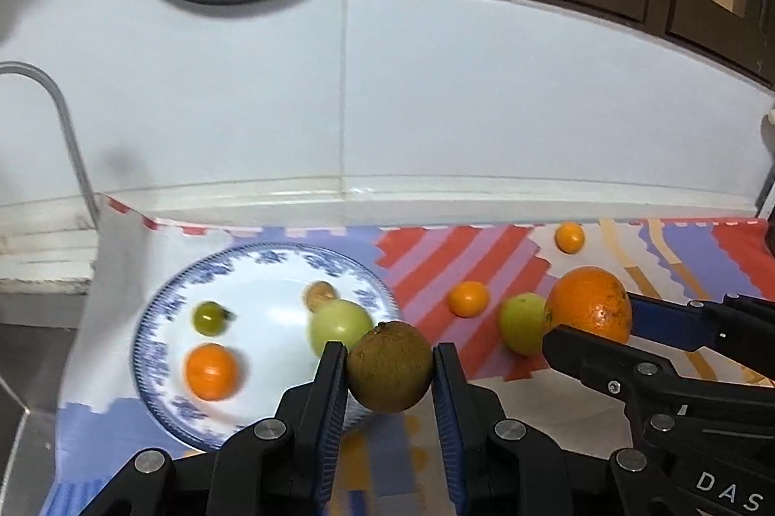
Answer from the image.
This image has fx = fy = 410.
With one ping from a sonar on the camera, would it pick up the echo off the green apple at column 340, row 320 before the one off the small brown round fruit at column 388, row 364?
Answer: no
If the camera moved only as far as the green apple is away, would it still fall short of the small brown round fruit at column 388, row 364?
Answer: no
